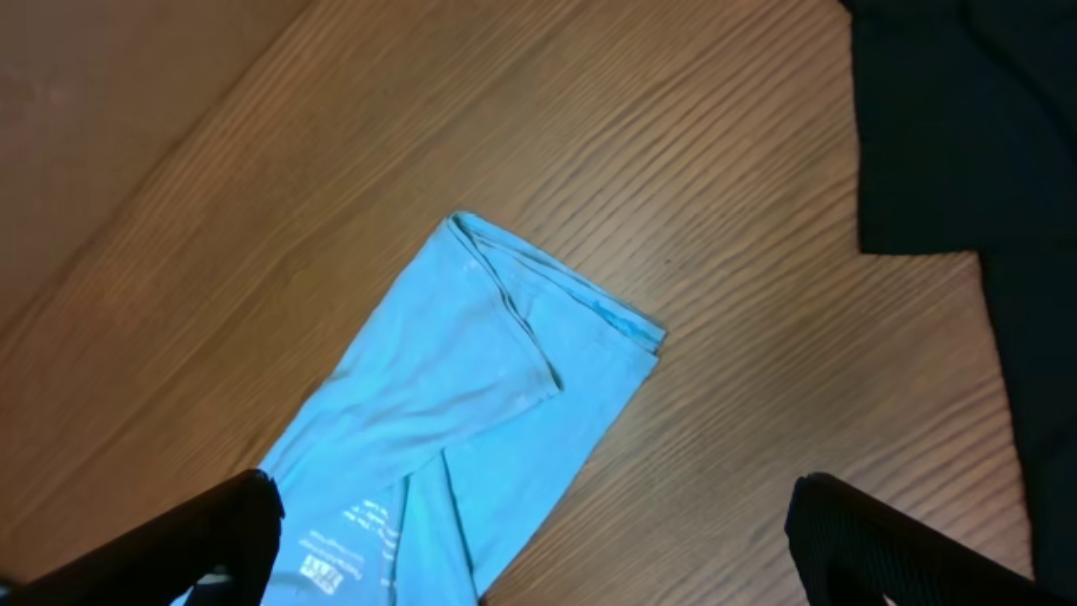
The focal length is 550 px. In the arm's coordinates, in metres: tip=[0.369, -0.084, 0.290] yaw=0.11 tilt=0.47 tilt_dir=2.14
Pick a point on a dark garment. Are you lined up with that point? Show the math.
Dark garment: pixel (963, 61)
Spot straight below the gripper: (630, 347)
Error right in the picture ≈ 0.201 m
Error up in the picture ≈ 0.180 m
Picture right, in the arm's axes = (cos(yaw), sin(yaw)) = (cos(0.11), sin(0.11)) = (0.994, 0.110)
Picture up, in the arm's axes = (-sin(yaw), cos(yaw)) = (-0.110, 0.994)
Move = error right × picture right + error up × picture up = 0.201 × (0.994, 0.110) + 0.180 × (-0.110, 0.994) = (0.180, 0.201) m
Goal = tip + move = (0.369, -0.084) + (0.180, 0.201) = (0.549, 0.117) m
Length of the move = √(0.180² + 0.201²) = 0.270 m
Lined up (within 0.02 m)? 0.270 ≥ 0.02, so no
